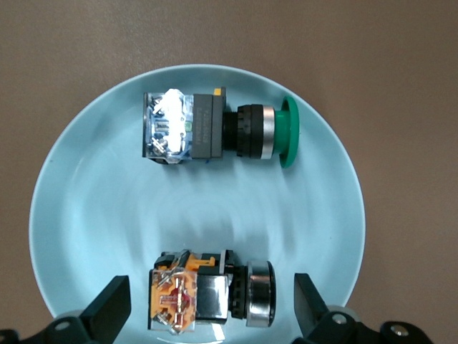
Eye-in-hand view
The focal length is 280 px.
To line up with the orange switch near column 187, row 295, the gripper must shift left.
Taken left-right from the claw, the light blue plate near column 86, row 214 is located 8 centimetres left.
